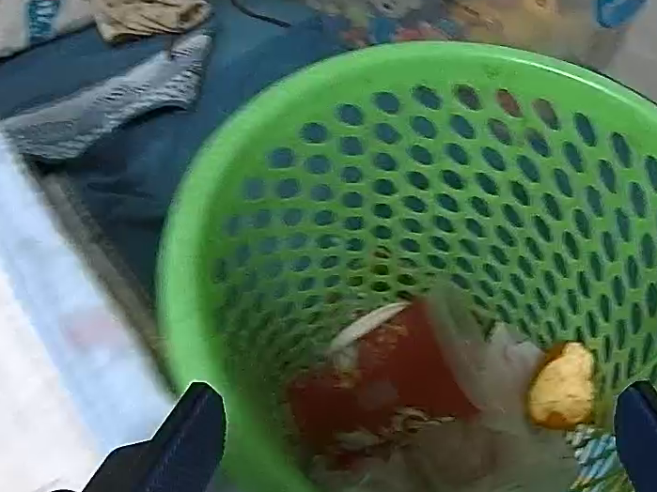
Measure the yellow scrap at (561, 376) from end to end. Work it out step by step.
True size ≈ 5.8 cm
Edges: (559, 430), (563, 342)
Apparent size = √((563 - 559)² + (430 - 342)²) = 88 px
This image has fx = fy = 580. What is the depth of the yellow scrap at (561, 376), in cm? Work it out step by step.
Distance from the camera = focal length · true size / apparent size = 580 · 5.8 / 88 = 38.2 cm
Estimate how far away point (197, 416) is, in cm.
10.0
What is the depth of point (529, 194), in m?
0.355
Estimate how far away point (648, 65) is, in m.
0.810
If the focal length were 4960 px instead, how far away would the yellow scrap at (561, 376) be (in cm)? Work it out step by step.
Distance from the camera = focal length · true size / apparent size = 4960 · 5.8 / 88 = 326.9 cm
